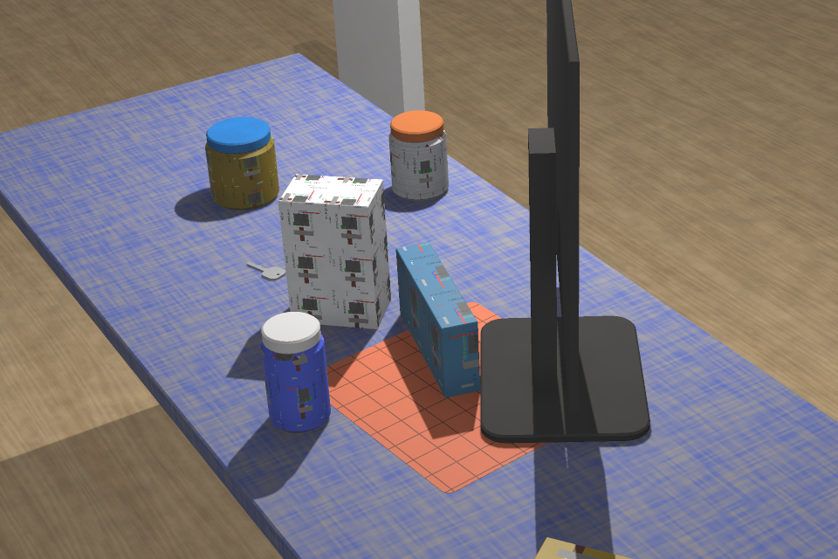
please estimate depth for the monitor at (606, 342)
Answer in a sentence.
The monitor at (606, 342) lies at roughly 1.67 m from the camera.

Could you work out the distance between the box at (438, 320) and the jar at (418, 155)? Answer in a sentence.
The estimated distance from the jar at (418, 155) to the box at (438, 320) is 0.42 m.

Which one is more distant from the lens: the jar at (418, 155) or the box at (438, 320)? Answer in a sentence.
Depth comparison of the jar at (418, 155) and the box at (438, 320): the farther is the jar.

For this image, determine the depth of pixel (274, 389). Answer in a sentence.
In this image, the depth of pixel (274, 389) is roughly 1.55 m.

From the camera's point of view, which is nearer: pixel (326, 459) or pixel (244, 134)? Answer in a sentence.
Pixel (326, 459) and pixel (244, 134) differ in depth, and the closer of them is pixel (326, 459).

